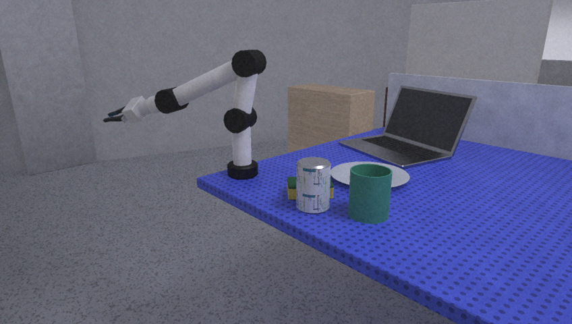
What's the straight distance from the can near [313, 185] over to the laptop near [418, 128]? Approximately 0.674 meters.
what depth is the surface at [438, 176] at Approximately 1.065 meters.
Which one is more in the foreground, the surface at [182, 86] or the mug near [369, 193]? The mug near [369, 193].
